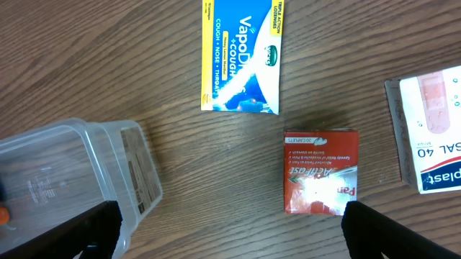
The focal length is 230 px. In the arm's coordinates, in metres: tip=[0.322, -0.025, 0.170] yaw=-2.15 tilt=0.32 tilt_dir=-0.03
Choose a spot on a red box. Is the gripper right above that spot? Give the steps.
Red box: pixel (320, 151)
Where the gripper would land: (255, 135)
Offset right in the image ≈ 0.066 m
Offset up in the image ≈ -0.007 m
Image right, in the arm's axes = (cos(yaw), sin(yaw)) = (cos(-2.15), sin(-2.15)) = (-0.547, -0.837)
Image up, in the arm's axes = (-sin(yaw), cos(yaw)) = (0.837, -0.547)
Move = offset right · image right + offset up · image up = 0.066 · (-0.547, -0.837) + (-0.007) · (0.837, -0.547) = (-0.042, -0.051) m
New position = tip + move = (0.322, -0.025) + (-0.042, -0.051) = (0.280, -0.076) m
Length of the move = √((-0.042)² + (-0.051)²) = 0.066 m
Lined up (within 0.02 m)? 0.066 ≥ 0.02, so no
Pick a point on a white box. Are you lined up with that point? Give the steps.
White box: pixel (423, 96)
Where the gripper would land: (255, 135)
Offset right in the image ≈ 0.147 m
Offset up in the image ≈ 0.047 m
Image right, in the arm's axes = (cos(yaw), sin(yaw)) = (cos(-2.15), sin(-2.15)) = (-0.547, -0.837)
Image up, in the arm's axes = (-sin(yaw), cos(yaw)) = (0.837, -0.547)
Move = offset right · image right + offset up · image up = 0.147 · (-0.547, -0.837) + 0.047 · (0.837, -0.547) = (-0.041, -0.149) m
New position = tip + move = (0.322, -0.025) + (-0.041, -0.149) = (0.281, -0.174) m
Length of the move = √((-0.041)² + (-0.149)²) = 0.155 m
Lined up (within 0.02 m)? 0.155 ≥ 0.02, so no
